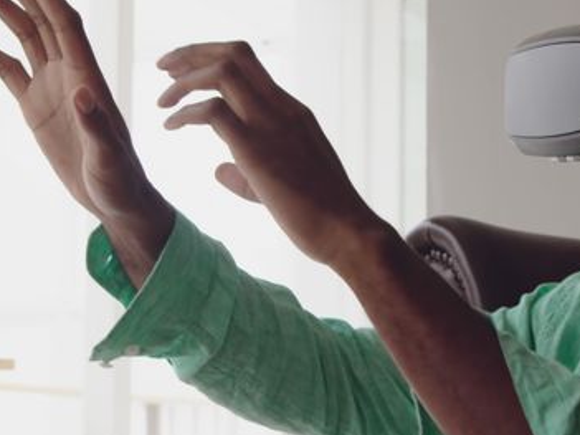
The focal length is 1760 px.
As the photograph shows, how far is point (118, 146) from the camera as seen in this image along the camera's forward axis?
3.55 ft

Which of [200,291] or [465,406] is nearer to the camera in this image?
[465,406]

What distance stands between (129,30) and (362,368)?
2493 millimetres

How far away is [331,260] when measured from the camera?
0.89 metres

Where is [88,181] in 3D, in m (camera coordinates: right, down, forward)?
(-0.13, -0.02, 1.11)

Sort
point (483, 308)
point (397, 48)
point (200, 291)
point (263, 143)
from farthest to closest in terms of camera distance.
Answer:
point (397, 48) → point (483, 308) → point (200, 291) → point (263, 143)

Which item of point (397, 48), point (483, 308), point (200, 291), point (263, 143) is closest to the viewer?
point (263, 143)

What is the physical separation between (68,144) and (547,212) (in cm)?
126

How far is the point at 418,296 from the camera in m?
0.88

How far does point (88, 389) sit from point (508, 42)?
5.44ft

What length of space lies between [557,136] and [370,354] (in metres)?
0.40

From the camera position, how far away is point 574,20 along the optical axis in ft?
7.52

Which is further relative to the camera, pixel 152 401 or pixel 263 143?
pixel 152 401

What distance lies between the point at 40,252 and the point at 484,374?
7197 mm

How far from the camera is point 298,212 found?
35.0 inches

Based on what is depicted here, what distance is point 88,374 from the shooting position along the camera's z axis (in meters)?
3.65

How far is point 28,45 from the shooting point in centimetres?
112

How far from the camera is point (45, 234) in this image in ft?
26.2

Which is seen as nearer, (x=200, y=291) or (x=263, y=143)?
(x=263, y=143)

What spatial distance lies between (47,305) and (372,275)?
23.4 ft

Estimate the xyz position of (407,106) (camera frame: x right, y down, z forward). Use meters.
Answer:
(0.31, -0.29, 4.65)

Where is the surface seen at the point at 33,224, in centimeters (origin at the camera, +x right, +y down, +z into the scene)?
(-116, 3, 799)

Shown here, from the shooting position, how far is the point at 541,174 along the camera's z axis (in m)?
2.31
